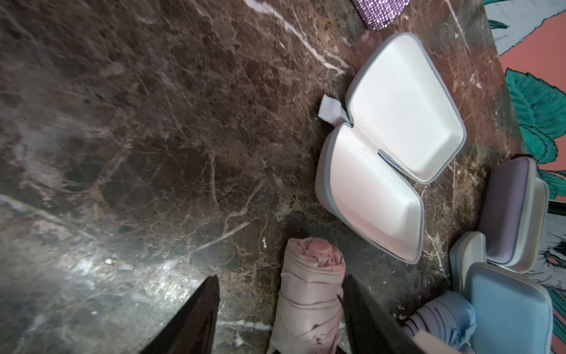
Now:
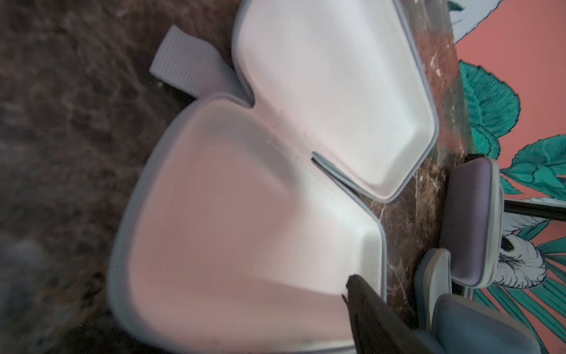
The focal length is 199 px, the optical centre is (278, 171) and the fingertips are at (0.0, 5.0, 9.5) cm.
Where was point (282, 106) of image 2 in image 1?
[364, 124]
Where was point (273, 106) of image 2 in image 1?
[360, 125]
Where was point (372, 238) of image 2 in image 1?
[414, 207]
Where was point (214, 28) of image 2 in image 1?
[336, 90]
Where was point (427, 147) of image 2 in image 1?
[458, 147]
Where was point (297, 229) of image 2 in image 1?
[368, 191]
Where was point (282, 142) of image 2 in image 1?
[364, 143]
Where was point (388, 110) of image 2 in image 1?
[428, 122]
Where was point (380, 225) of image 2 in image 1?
[420, 200]
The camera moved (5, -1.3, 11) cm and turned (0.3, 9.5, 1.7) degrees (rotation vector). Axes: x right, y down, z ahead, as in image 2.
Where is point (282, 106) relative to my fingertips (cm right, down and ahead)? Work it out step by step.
Same point in image 1: (364, 124)
Lens distortion: small
Corrected for the turn = (364, 124) rotated by (-0.3, -9.5, -1.7) degrees = (326, 126)
Shift in x = 326 − 282 = 44 px
Pixels from centre = 326 − 278 = 48 px
Depth = (focal length × move right − pixels from centre × move ahead) ÷ shift = (199 × 5 − 48 × 11) ÷ 44 = (995 − 528) ÷ 44 = 467 ÷ 44 = 10.6 cm
Right of the camera ≈ 0.2 cm
Down from the camera ≈ -3.3 cm
From the fingertips = (right, down, depth) − fingertips = (0.2, -3.3, 10.6) − (0.0, 5.0, 9.5) = (0.2, -8.3, 1.1) cm
Is that point where the fingertips would close? no
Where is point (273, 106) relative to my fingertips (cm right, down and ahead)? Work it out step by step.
Same point in image 1: (360, 125)
Lens distortion: small
Corrected for the turn = (360, 125) rotated by (-0.3, -9.5, -1.7) degrees = (322, 127)
Shift in x = 322 − 273 = 49 px
Pixels from centre = 322 − 278 = 44 px
Depth = (focal length × move right − pixels from centre × move ahead) ÷ shift = (199 × 5 − 44 × 11) ÷ 49 = (995 − 484) ÷ 49 = 511 ÷ 49 = 10.4 cm
Right of the camera ≈ -0.2 cm
Down from the camera ≈ -3.2 cm
From the fingertips = (right, down, depth) − fingertips = (-0.2, -3.2, 10.4) − (0.0, 5.0, 9.5) = (-0.2, -8.2, 0.9) cm
Is that point where the fingertips would close? no
